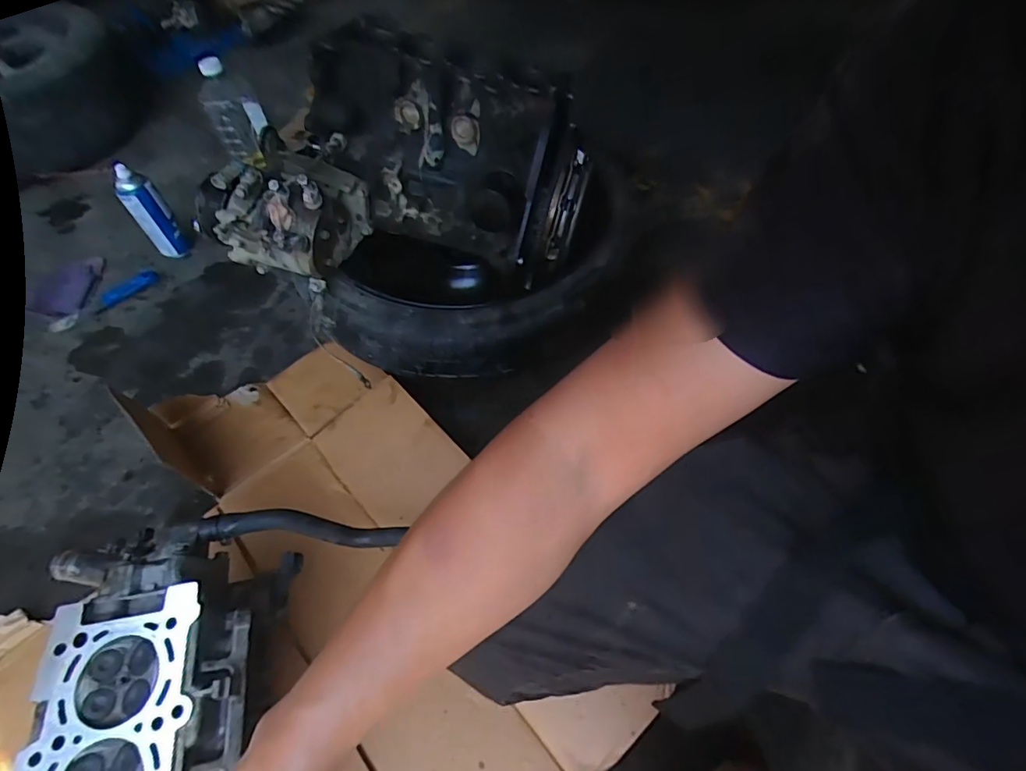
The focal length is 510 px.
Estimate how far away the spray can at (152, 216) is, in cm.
100.2
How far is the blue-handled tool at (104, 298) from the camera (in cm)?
97.9
